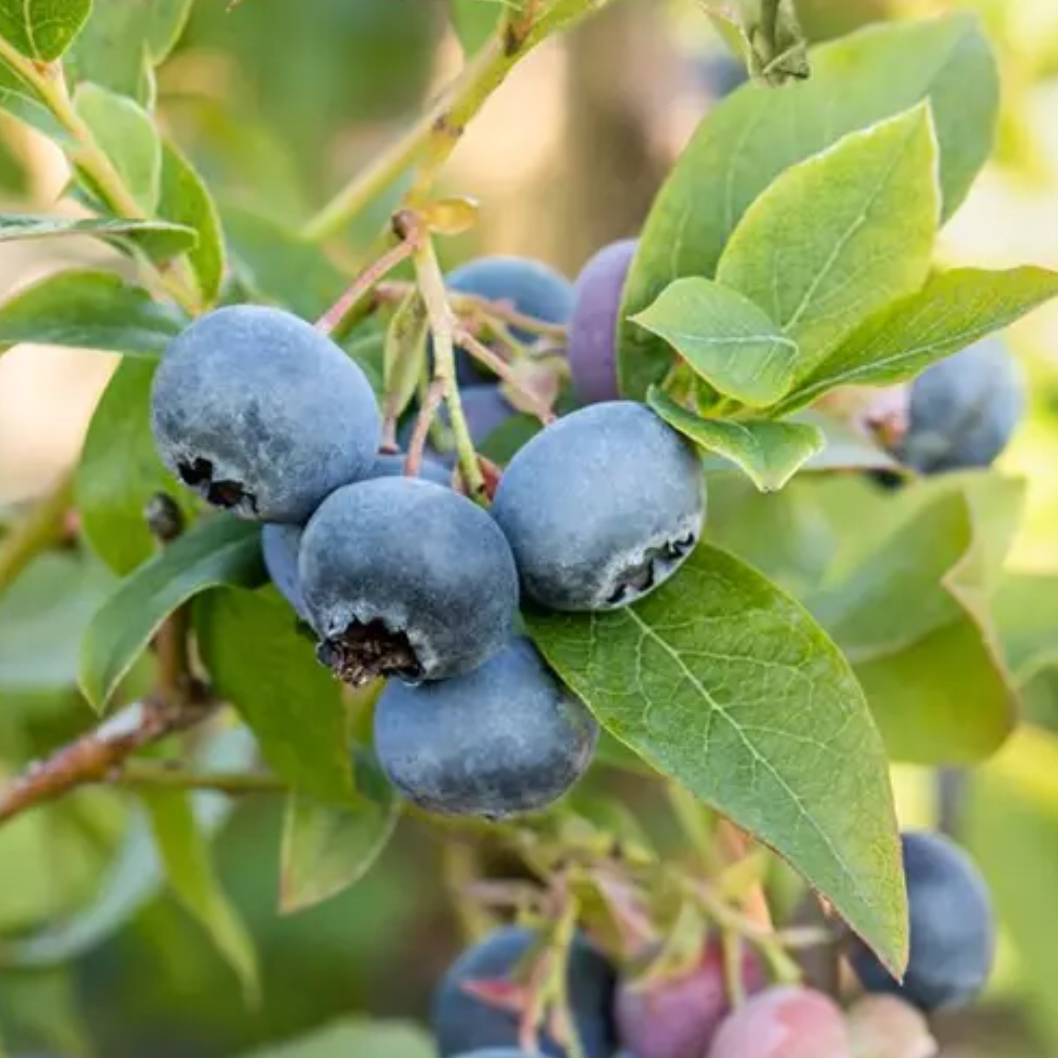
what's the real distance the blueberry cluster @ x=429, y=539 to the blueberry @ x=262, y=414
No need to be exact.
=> About 14 mm.
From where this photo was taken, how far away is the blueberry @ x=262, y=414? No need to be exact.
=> About 203 mm.
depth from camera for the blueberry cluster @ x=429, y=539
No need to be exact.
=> About 200 mm.
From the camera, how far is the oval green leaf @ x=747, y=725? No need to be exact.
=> About 209 mm.
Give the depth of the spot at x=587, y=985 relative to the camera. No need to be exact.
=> About 264 mm.
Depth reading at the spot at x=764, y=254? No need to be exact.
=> About 218 mm.
